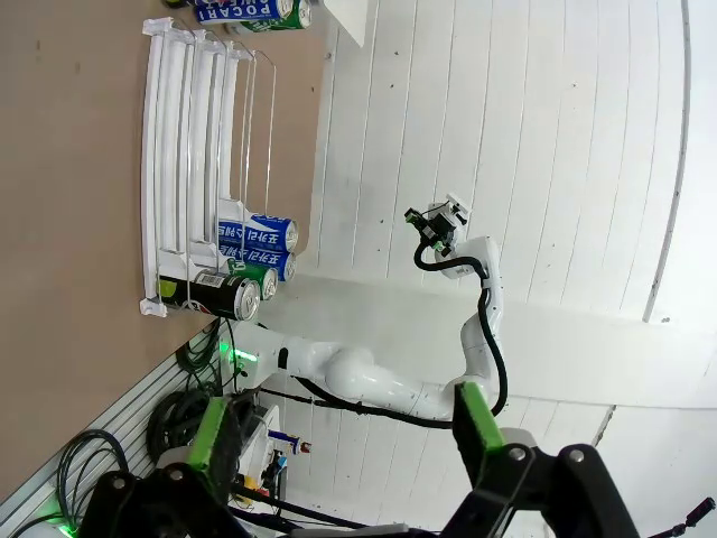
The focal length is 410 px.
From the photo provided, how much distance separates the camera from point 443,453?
7.866ft

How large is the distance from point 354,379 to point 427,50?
62.93 inches

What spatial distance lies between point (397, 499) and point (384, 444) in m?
0.541

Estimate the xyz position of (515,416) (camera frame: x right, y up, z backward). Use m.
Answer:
(0.957, -0.856, -2.194)

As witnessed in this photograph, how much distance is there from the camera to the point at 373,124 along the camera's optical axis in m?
1.939

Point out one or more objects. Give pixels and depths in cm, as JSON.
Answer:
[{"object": "rack", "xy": [192, 168], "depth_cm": 54.4}]

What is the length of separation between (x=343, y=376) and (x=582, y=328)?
1.587 meters

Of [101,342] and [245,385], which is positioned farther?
[245,385]

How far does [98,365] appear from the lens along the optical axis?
0.420 meters

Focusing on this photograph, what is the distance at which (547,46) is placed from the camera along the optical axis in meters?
1.622

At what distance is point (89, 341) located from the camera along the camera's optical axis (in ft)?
1.315

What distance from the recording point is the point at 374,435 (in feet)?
8.150

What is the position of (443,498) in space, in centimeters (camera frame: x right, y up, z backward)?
(61.6, -158.7, -251.6)

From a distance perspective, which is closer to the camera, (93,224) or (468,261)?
(93,224)

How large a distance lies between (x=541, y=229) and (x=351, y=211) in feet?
3.249

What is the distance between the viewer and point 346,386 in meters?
0.989

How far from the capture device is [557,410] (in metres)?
2.119

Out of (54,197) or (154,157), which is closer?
(54,197)
